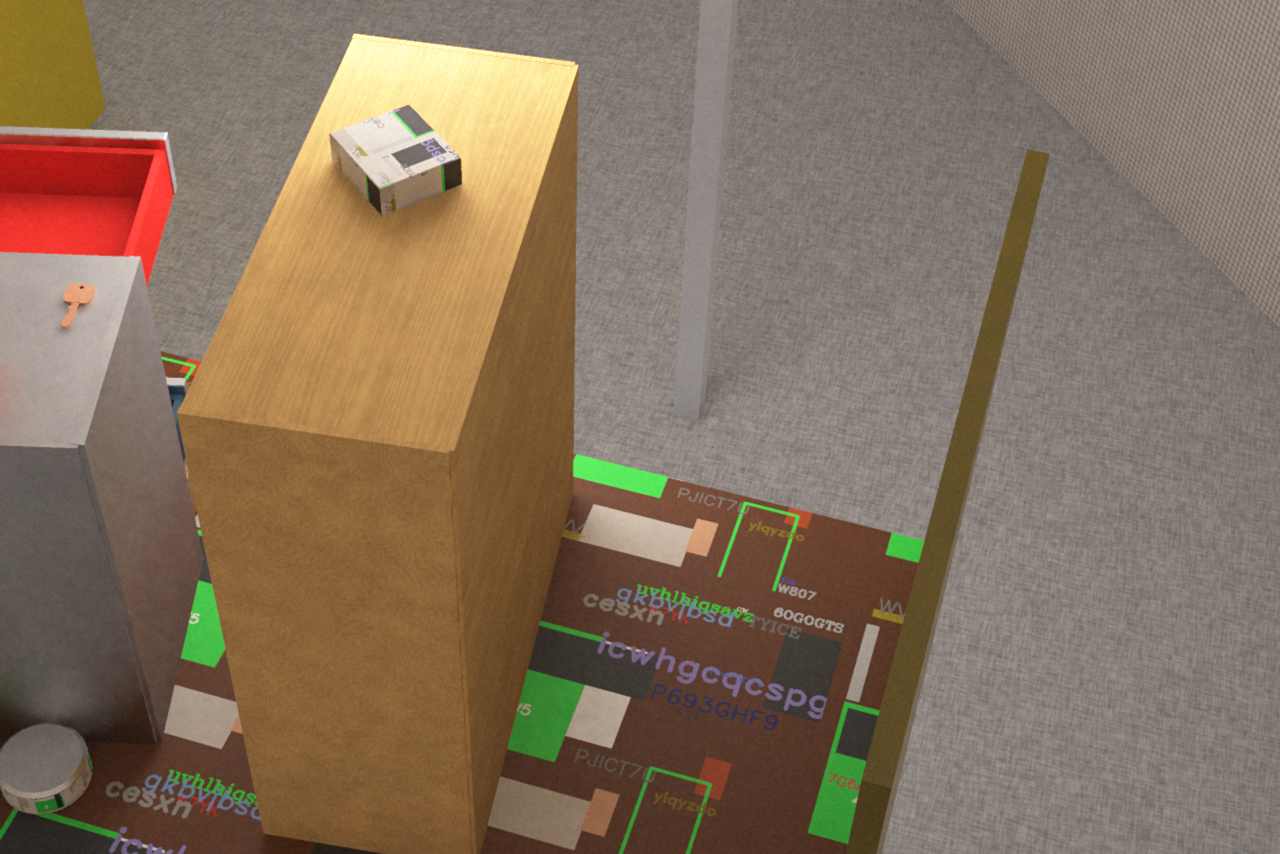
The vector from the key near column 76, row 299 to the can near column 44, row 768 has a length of 1.5 ft.
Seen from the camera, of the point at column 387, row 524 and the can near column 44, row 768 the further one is the can near column 44, row 768.
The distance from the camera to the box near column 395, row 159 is 5.0 ft.
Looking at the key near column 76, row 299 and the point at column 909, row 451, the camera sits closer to the key near column 76, row 299.
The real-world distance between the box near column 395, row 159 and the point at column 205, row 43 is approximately 8.1 ft.
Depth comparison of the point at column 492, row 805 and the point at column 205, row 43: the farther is the point at column 205, row 43.
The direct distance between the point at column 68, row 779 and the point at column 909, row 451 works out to 5.6 ft.
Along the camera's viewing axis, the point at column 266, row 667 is 5.2 ft out.
